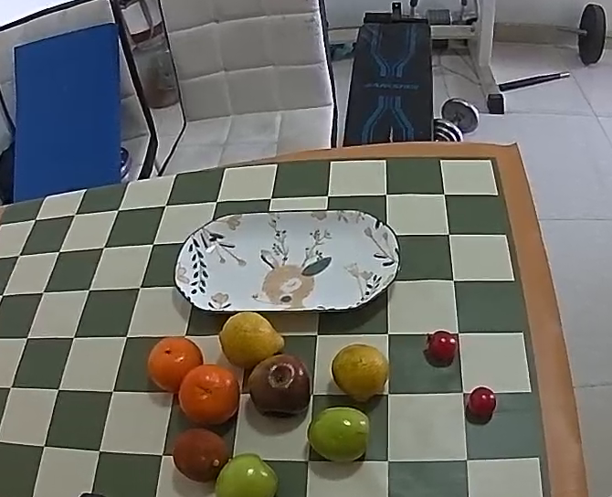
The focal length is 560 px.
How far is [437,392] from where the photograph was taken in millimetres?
571

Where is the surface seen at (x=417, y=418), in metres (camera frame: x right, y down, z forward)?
(0.115, 0.175, 0.555)

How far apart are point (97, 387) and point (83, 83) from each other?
0.917 metres

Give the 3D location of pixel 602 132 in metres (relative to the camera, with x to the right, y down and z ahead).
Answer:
(1.121, -0.484, 1.936)

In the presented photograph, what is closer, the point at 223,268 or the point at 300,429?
the point at 300,429

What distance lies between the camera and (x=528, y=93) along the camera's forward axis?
7.023ft

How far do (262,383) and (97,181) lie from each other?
3.077 feet

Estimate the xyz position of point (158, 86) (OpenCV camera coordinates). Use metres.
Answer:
(-0.659, -0.734, 2.392)

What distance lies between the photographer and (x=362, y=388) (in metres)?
0.559

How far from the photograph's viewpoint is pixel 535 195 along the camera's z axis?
5.726 feet

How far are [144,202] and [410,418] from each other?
51.8 cm

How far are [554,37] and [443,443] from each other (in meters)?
2.455

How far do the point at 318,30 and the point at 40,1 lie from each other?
0.971 metres

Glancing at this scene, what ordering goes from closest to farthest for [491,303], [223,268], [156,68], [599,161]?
1. [491,303]
2. [223,268]
3. [599,161]
4. [156,68]

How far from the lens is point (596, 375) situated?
4.249 feet

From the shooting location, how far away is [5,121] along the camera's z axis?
4.713 ft

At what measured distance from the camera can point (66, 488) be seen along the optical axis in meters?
0.553

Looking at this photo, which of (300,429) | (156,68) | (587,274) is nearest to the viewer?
(300,429)

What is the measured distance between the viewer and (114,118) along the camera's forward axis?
1297mm

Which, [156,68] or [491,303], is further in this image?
[156,68]

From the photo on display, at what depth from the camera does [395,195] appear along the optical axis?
0.774 meters

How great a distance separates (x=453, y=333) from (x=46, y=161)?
1.118 m

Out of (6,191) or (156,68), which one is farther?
(156,68)
